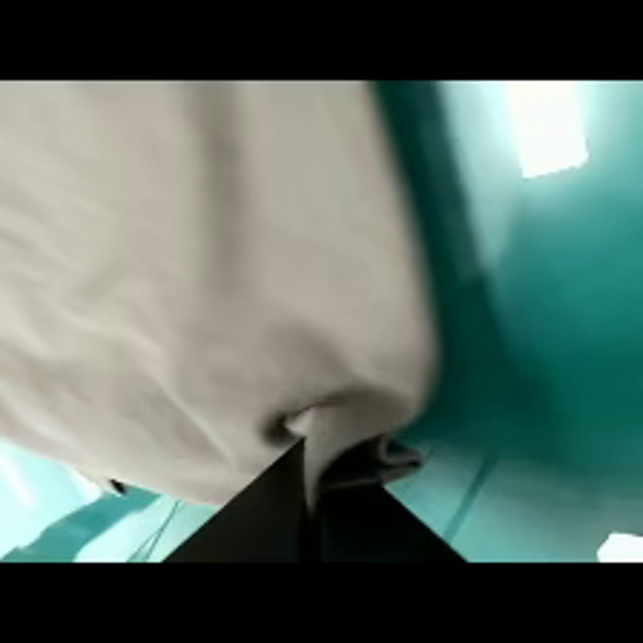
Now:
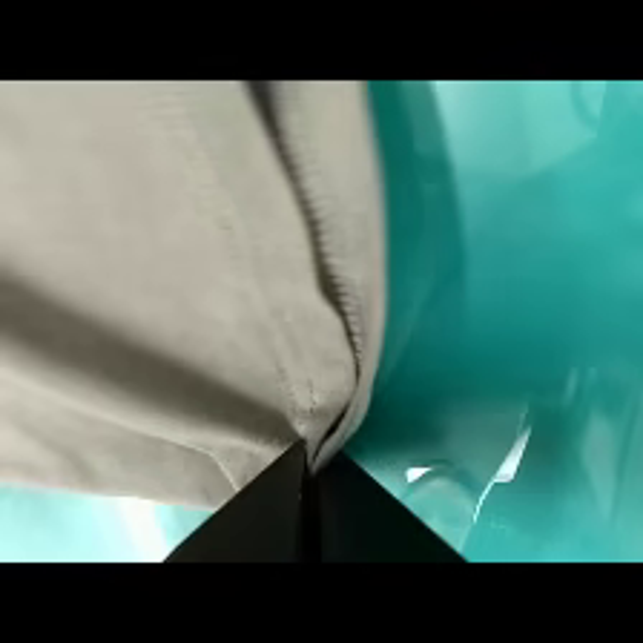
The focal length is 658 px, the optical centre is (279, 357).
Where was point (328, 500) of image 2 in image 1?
on the gripper
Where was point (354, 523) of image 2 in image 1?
on the gripper
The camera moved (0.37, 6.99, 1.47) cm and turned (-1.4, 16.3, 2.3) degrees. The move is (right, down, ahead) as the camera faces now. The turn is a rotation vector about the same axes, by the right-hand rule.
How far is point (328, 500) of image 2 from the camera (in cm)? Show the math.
Match in image 1: it moves with the camera, so can't triangulate
Estimated depth ≈ 13.0 cm
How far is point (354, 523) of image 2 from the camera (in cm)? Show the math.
Match in image 1: it moves with the camera, so can't triangulate
Estimated depth ≈ 11.7 cm
